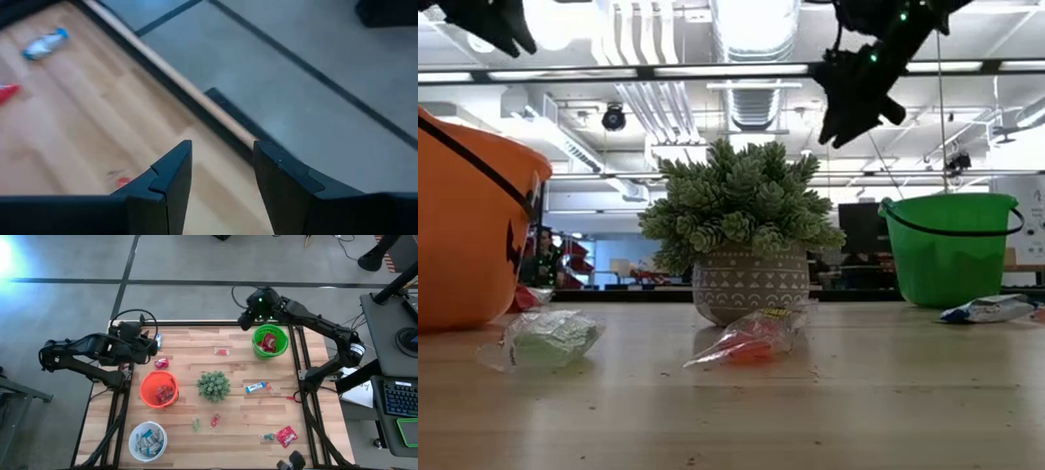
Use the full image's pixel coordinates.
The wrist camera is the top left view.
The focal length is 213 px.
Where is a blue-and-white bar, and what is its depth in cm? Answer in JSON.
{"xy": [44, 43], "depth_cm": 42.2}
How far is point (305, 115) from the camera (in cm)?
135.8
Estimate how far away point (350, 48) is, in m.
1.652
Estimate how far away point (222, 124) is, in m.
0.369
